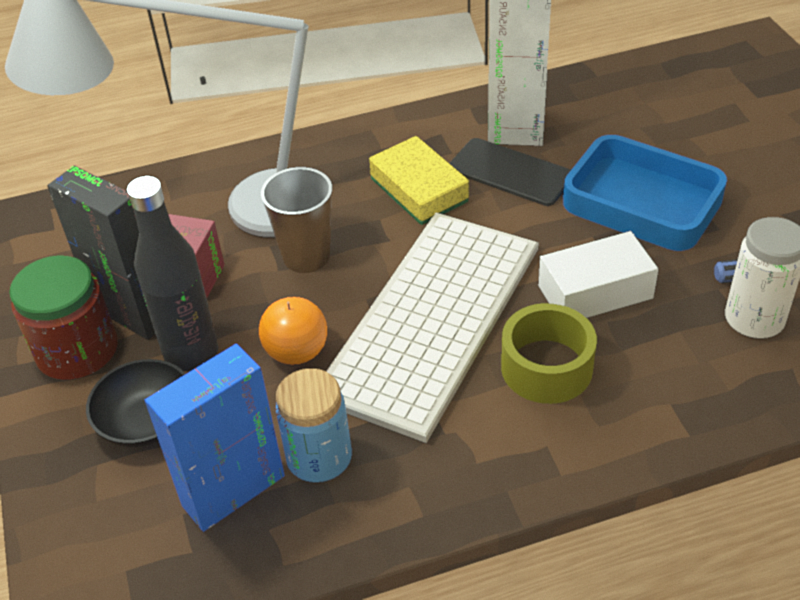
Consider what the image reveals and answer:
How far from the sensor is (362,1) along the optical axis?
316.4 cm

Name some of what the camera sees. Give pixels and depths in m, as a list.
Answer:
- box (104, 242): 1.092 m
- jar (765, 278): 1.075 m

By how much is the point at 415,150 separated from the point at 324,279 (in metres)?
0.216

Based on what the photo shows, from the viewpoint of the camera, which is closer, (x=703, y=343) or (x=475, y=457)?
(x=475, y=457)

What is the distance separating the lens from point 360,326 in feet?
3.816

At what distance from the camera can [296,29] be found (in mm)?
1140

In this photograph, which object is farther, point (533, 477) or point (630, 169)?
point (630, 169)

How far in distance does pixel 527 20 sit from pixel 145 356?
57.7cm

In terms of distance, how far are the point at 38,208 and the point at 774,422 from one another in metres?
0.896

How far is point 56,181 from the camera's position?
1.090 meters

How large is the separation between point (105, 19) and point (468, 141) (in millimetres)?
2099

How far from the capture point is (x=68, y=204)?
1.086 m

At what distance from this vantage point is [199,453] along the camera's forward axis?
94.2 cm

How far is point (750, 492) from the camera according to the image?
6.411ft

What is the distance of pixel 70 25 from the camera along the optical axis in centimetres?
110.5

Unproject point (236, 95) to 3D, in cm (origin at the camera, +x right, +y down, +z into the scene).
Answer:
(-43.4, -54.3, 287.1)

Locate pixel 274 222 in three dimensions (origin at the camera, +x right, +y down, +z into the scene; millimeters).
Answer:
(-138, -85, 1188)

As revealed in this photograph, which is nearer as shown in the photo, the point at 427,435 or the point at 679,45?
the point at 427,435
